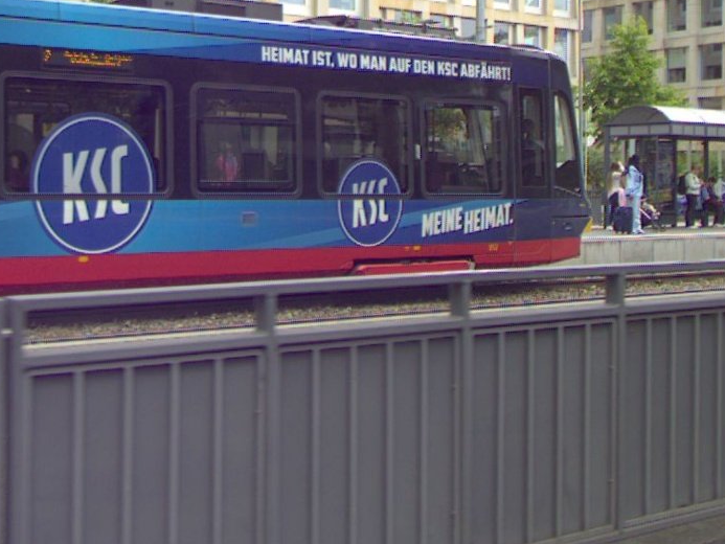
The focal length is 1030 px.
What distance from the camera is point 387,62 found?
43.9 ft

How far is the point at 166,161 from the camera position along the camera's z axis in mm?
11349

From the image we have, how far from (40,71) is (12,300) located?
3293 millimetres

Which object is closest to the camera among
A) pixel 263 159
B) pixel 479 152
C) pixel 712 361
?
pixel 712 361

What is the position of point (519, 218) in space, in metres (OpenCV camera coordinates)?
(2.12, -0.75, 15.14)

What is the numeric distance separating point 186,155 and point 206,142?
0.29 metres

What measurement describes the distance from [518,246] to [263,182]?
367 cm

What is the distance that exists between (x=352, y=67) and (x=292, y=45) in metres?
0.90

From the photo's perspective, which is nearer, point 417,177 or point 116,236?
point 116,236

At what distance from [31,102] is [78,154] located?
187 centimetres

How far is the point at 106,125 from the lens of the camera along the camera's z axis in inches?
423

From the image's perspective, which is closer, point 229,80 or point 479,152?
point 229,80

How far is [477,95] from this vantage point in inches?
569

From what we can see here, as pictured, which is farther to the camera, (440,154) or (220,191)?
(440,154)

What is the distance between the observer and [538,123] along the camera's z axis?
1628cm

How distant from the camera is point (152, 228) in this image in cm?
1122

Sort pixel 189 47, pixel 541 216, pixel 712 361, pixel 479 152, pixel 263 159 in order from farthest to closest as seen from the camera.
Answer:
pixel 479 152
pixel 541 216
pixel 263 159
pixel 189 47
pixel 712 361

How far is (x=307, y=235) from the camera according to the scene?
12.7 metres

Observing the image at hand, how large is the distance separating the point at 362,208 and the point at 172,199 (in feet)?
9.14

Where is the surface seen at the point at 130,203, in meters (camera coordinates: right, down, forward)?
(-2.52, -0.70, 11.04)

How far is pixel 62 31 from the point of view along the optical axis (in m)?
10.4

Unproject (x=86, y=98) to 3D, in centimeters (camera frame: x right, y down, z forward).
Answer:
(-363, -218, 1312)

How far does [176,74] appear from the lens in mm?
11383
